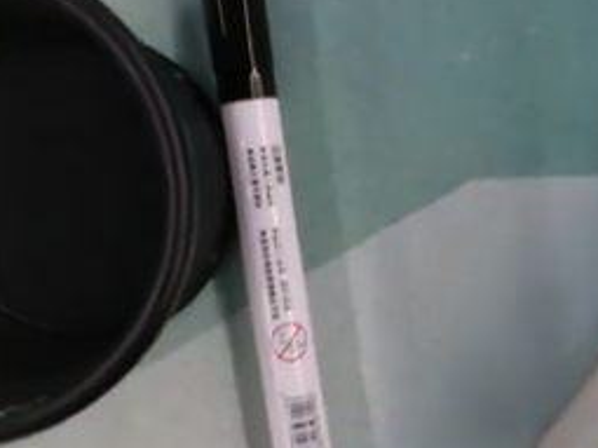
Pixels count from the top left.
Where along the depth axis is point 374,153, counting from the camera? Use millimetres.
283 millimetres

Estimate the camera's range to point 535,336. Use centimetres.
28.3 centimetres

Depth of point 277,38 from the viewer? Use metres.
0.282 metres

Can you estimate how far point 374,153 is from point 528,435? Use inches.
3.4 inches

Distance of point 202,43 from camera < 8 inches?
No

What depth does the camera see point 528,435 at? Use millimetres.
285 millimetres

